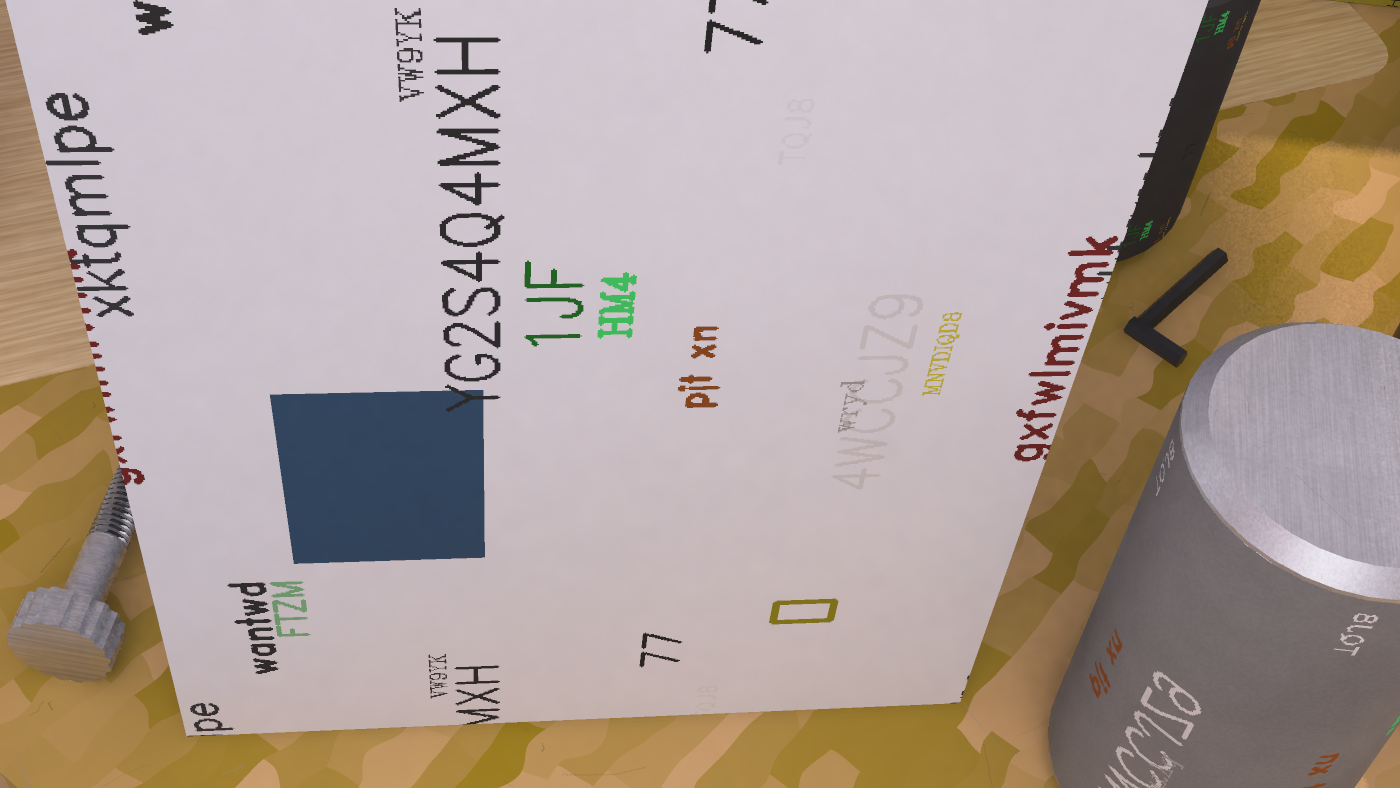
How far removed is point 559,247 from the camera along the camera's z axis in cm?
32.1

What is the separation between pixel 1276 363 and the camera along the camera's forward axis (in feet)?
1.195

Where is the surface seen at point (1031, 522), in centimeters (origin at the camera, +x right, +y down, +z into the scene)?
(8.5, 3.3, 48.9)

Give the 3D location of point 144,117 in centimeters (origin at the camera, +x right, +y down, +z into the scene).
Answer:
(-8.5, -4.2, 29.1)

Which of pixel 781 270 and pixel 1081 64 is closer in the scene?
pixel 1081 64

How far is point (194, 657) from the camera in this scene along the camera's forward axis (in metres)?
0.405

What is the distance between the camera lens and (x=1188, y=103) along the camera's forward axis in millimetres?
502

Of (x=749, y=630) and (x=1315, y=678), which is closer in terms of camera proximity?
(x=1315, y=678)

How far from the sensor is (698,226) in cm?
32.0

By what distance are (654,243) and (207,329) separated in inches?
3.09

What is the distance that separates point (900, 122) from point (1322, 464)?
108mm

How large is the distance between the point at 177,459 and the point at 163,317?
0.128 feet

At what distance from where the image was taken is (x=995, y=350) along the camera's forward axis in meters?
0.353

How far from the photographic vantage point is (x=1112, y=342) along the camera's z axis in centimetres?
53.2

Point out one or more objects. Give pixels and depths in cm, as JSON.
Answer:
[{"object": "hex key", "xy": [1170, 303], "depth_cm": 53.7}]

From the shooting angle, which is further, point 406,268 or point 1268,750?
point 1268,750

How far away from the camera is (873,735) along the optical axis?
17.52 inches

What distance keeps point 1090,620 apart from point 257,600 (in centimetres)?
17.8
